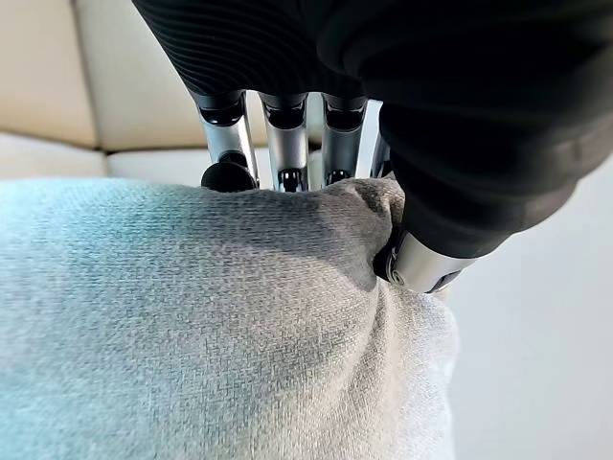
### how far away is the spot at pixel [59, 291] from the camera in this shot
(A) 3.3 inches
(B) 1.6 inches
A

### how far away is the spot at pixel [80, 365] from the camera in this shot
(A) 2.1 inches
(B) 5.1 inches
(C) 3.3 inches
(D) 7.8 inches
C

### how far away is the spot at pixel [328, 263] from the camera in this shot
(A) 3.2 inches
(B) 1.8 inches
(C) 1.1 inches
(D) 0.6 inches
A

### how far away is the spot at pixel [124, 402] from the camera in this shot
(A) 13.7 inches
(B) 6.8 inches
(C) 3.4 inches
C

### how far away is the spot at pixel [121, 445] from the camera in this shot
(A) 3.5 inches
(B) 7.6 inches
A

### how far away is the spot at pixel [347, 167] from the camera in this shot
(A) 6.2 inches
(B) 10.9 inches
A

